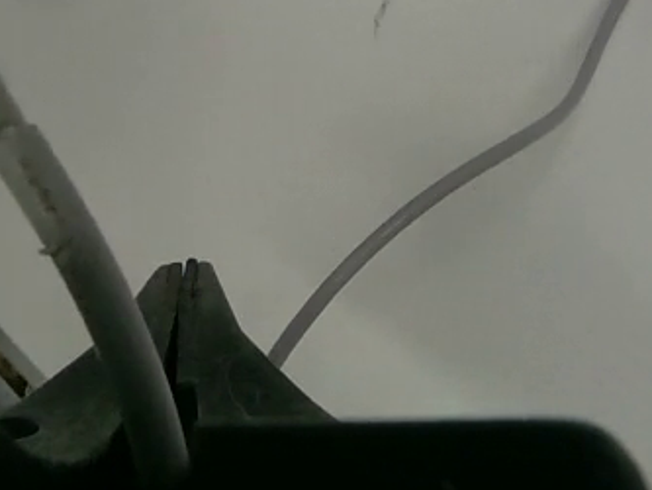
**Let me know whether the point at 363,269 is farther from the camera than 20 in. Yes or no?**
No.

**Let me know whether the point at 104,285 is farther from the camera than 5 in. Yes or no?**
No.

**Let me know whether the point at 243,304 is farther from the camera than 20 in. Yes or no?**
No.

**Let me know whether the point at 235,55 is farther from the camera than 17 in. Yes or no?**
No.

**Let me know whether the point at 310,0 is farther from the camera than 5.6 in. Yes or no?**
Yes.

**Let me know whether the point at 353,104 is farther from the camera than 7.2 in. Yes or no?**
Yes.

